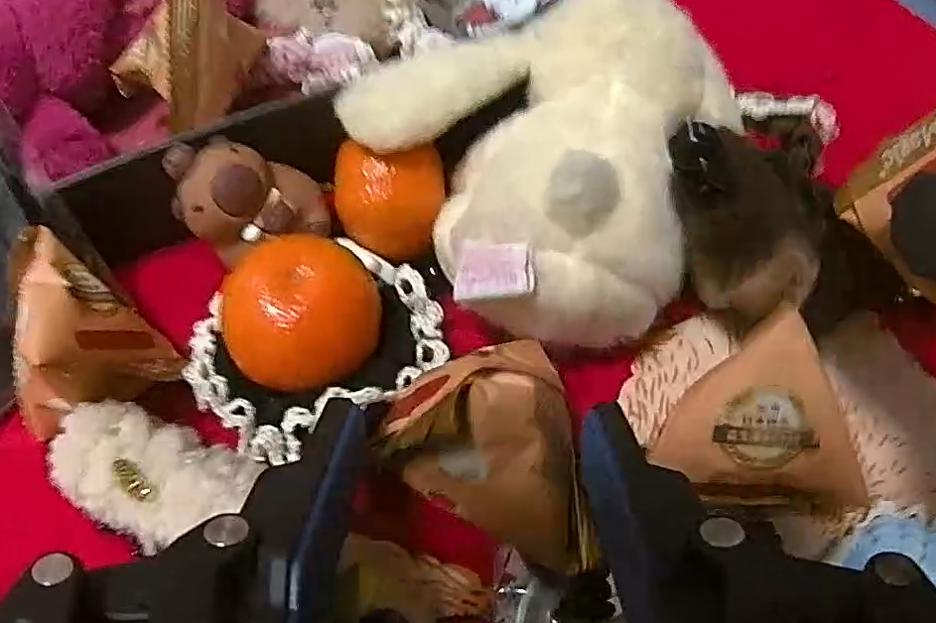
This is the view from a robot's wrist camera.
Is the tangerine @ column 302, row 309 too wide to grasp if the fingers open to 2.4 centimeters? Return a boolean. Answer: True
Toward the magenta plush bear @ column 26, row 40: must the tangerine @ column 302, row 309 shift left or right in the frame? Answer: Left
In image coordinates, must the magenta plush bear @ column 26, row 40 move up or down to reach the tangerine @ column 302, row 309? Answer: Down
